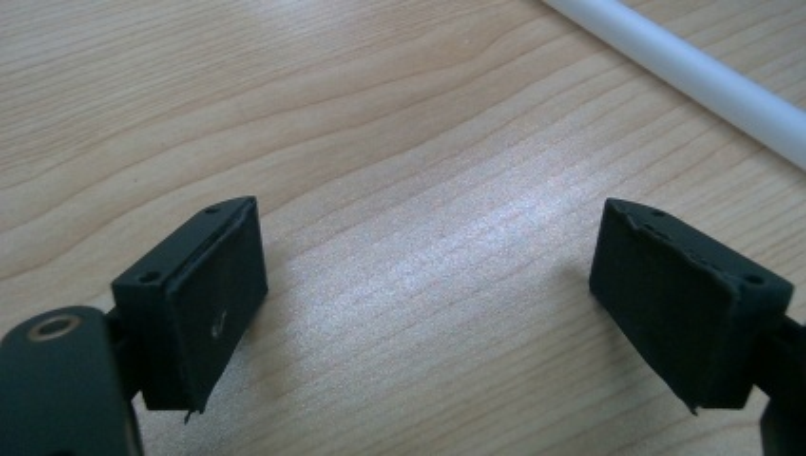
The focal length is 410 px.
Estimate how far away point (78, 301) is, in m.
0.101
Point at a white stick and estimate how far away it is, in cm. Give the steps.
Position in the image: (723, 90)
Opposite edges: (673, 87), (697, 50)
Size in the image = sqrt((697 - 673)**2 + (87 - 50)**2) = 44 px
Real size ~ 1.3 cm
Depth = focal length * real size / size in the image = 410 * 1.3 / 44 = 12.1 cm
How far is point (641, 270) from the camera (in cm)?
7.7
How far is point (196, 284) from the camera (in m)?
0.068
